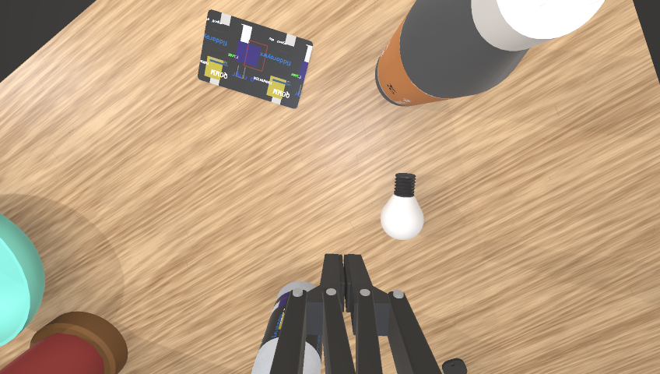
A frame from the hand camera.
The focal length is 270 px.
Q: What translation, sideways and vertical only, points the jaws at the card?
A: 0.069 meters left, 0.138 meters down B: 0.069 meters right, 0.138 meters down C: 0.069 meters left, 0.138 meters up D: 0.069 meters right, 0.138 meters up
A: C: 0.069 meters left, 0.138 meters up
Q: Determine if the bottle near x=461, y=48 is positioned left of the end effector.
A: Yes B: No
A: B: No
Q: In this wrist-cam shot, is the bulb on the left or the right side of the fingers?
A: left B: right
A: B: right
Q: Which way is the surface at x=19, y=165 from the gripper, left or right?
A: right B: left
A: B: left
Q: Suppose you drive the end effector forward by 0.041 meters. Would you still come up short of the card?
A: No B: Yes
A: B: Yes
